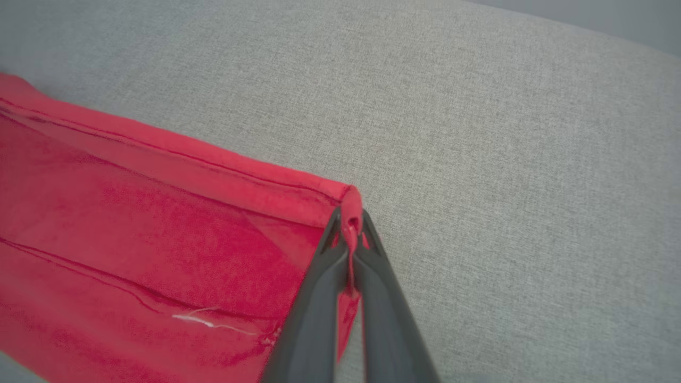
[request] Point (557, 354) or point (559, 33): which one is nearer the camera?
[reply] point (557, 354)
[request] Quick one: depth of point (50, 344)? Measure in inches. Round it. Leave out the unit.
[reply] 6
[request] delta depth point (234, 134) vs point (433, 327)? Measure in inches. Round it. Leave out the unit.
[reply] 2
